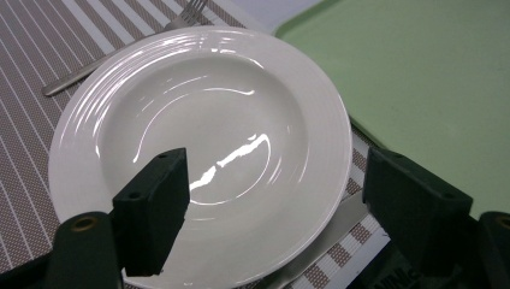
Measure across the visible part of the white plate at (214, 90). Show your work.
Actual span ~ 20.7 cm
Edges: (51, 157), (350, 157)
Span in the image = 350 - 51 = 299 px
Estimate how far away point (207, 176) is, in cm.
20.2
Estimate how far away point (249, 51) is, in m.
0.235
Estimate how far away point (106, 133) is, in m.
0.199
